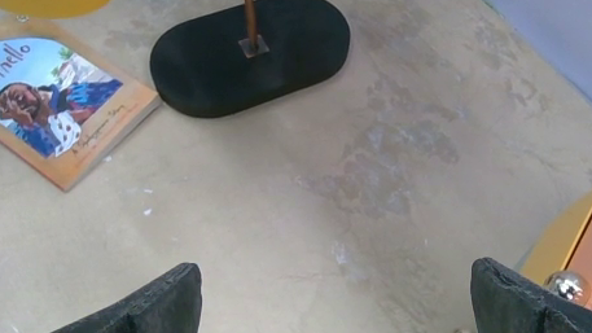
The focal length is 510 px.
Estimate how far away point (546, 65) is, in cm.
59.8
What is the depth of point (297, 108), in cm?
53.7
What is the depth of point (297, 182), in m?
0.501
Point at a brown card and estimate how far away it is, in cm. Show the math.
Position in the image: (34, 86)
Edges: (2, 142), (79, 41)
Size in the image = sqrt((79 - 2)**2 + (142 - 41)**2) = 127 px
Actual size ~ 13.3 cm
Depth = focal length * actual size / size in the image = 510 * 13.3 / 127 = 53.4 cm
